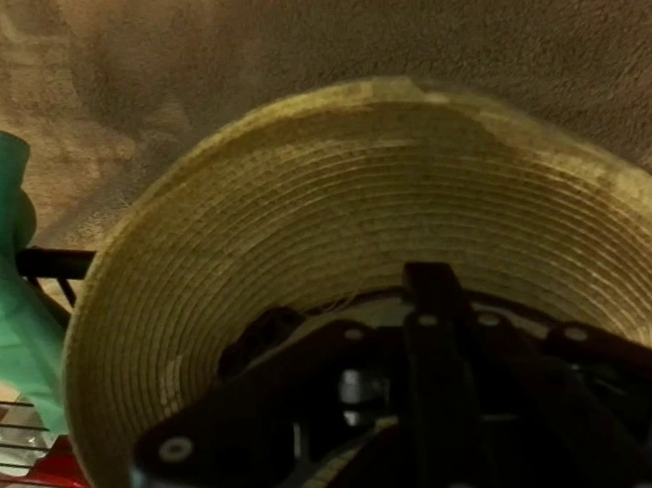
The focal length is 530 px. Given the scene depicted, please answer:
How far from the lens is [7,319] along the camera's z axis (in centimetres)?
23.3

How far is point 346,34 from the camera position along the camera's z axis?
12.06 inches

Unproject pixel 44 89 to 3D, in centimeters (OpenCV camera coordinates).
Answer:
(-19.3, -10.6, 36.1)

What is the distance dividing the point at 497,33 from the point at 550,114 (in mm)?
60

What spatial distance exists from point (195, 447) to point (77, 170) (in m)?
0.369

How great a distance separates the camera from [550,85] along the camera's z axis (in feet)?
0.995

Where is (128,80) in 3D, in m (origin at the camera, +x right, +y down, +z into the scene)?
(-0.130, -0.108, 0.347)

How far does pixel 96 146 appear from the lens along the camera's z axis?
0.386 meters

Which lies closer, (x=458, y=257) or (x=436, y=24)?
(x=458, y=257)

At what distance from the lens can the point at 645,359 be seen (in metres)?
0.111

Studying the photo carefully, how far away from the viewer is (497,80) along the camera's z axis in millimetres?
307

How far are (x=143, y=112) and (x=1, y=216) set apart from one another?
0.142m

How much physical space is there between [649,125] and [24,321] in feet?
1.138

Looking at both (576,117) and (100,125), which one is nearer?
(576,117)

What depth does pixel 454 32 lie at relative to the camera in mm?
295

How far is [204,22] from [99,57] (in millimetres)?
78

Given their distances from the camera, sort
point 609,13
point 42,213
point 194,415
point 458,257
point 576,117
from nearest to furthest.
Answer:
point 194,415 < point 458,257 < point 609,13 < point 576,117 < point 42,213

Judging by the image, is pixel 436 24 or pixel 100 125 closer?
pixel 436 24

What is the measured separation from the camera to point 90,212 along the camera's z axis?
426 millimetres

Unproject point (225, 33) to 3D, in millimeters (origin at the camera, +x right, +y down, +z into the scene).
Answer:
(-61, -127, 317)

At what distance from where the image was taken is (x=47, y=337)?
0.246 meters

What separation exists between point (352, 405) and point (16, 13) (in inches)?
13.33

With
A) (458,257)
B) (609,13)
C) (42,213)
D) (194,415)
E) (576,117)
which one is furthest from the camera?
(42,213)
